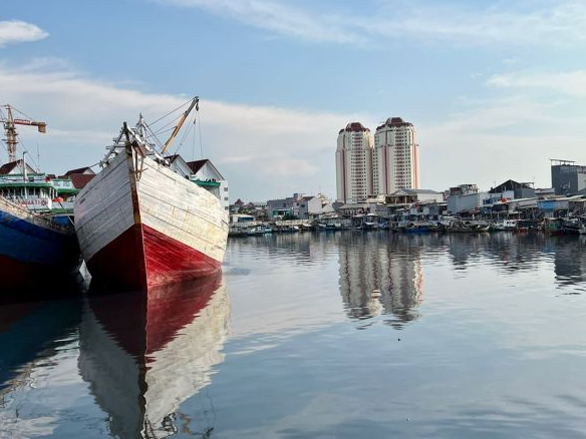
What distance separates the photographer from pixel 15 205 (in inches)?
996

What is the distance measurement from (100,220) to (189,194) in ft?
13.5

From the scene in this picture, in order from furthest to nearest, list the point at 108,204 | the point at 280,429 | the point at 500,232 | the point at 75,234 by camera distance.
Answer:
the point at 500,232 > the point at 75,234 > the point at 108,204 > the point at 280,429

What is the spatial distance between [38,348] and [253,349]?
587 centimetres

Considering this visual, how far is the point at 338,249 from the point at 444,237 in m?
23.2

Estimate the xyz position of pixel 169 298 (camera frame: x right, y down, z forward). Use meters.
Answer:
(-5.06, 3.22, 23.75)

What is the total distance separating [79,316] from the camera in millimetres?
20162

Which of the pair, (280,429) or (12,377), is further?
(12,377)

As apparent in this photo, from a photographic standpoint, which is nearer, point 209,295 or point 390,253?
point 209,295

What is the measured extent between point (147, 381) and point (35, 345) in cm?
568

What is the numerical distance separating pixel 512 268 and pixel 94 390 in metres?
27.4

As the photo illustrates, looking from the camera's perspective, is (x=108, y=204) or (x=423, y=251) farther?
(x=423, y=251)

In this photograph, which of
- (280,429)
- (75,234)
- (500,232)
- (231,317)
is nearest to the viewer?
(280,429)

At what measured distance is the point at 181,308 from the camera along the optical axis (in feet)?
69.5

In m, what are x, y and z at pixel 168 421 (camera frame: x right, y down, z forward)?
(-2.03, 3.28, 9.44)

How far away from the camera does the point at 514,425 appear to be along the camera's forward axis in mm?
9182

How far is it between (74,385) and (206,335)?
510 centimetres

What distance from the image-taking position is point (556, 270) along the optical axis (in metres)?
32.3

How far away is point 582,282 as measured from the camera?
26.8 metres

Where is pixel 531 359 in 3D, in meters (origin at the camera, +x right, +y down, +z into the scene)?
(5.15, 3.04, 13.15)

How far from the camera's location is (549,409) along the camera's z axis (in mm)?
9893

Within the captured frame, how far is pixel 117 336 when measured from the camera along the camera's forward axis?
16456 mm

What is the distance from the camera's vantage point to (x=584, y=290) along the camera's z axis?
2410cm
